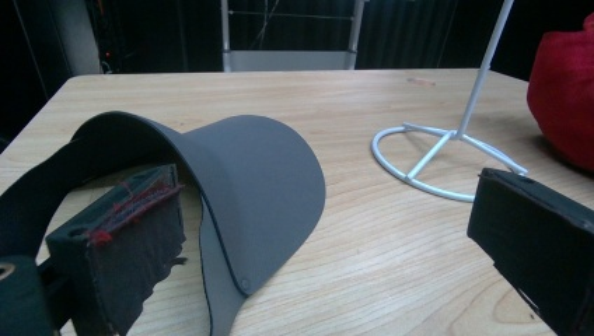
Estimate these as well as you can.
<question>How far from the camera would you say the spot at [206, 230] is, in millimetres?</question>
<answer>The z-distance from the camera to the spot at [206, 230] is 139 millimetres.</answer>
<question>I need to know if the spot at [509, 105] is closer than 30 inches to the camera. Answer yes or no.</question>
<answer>Yes.</answer>
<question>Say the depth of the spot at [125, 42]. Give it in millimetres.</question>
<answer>The distance from the camera to the spot at [125, 42] is 1713 millimetres.</answer>
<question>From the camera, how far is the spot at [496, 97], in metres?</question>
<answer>The camera is separated from the spot at [496, 97] by 0.497 metres.</answer>
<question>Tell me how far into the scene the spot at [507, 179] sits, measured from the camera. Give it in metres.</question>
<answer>The estimated depth of the spot at [507, 179] from the camera is 0.080 metres.</answer>
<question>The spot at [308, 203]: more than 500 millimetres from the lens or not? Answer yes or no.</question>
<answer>No.</answer>
